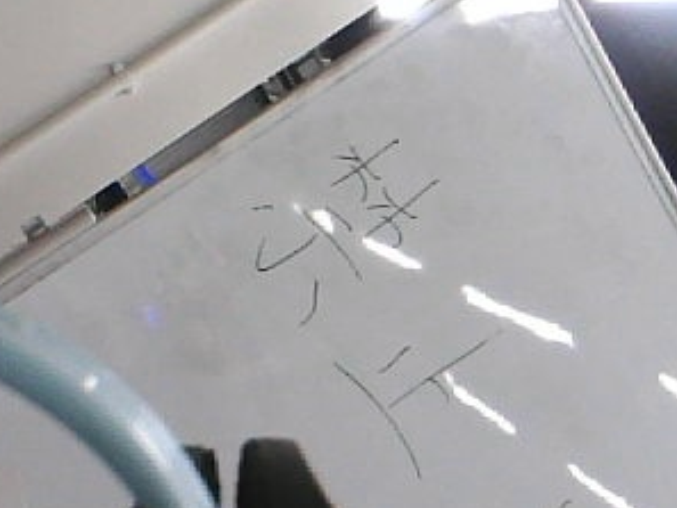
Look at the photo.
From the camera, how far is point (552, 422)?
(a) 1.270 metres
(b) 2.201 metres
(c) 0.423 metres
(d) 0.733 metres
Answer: (a)
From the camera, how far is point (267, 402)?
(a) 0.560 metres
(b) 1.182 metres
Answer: (b)
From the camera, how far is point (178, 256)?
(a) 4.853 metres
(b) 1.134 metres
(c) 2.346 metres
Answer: (b)
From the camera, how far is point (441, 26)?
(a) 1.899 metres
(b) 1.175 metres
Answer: (b)
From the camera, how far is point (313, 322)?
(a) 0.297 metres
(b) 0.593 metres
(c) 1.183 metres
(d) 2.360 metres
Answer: (c)
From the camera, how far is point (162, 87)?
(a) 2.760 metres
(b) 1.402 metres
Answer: (b)
